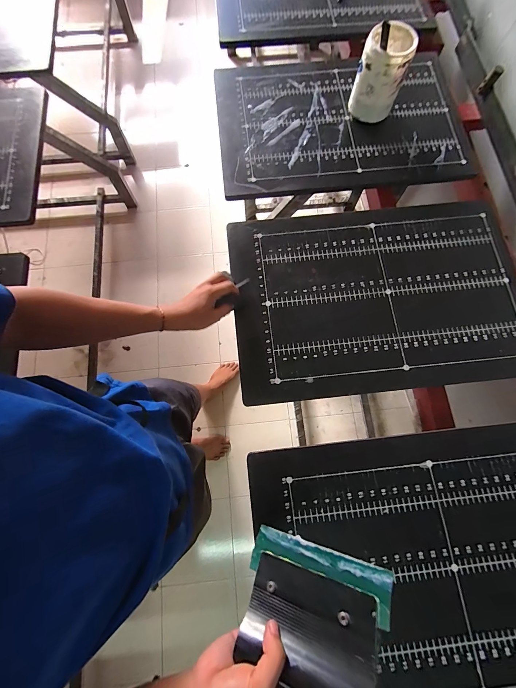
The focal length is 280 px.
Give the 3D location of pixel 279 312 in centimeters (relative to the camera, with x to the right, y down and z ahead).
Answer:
(4.4, -6.5, 58.1)

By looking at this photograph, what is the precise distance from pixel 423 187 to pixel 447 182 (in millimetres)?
64

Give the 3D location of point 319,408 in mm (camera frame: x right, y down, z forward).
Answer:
(301, 313, 1385)

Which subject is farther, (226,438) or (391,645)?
(226,438)

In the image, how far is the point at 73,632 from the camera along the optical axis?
241mm

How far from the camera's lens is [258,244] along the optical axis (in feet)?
2.034

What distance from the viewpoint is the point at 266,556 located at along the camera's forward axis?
360 mm

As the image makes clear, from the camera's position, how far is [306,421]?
4.577 ft

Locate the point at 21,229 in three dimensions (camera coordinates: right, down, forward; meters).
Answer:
(-1.456, -0.708, 1.753)

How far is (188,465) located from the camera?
1.759ft

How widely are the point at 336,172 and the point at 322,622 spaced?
808 millimetres

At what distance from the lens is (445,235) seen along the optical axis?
628 millimetres

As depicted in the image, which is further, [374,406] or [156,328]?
[374,406]

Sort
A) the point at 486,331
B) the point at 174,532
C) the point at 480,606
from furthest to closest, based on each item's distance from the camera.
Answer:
the point at 486,331 → the point at 480,606 → the point at 174,532

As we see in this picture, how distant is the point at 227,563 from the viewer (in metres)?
1.260

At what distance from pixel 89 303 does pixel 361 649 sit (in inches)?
20.61

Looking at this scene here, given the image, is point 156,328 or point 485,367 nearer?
point 156,328

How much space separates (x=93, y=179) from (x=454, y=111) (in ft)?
6.705

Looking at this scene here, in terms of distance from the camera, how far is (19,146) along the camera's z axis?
707 mm

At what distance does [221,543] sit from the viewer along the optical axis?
1.317m

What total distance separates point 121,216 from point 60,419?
6.041ft

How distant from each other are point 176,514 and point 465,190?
3.113 feet

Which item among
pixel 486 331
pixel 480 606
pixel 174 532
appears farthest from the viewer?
pixel 486 331
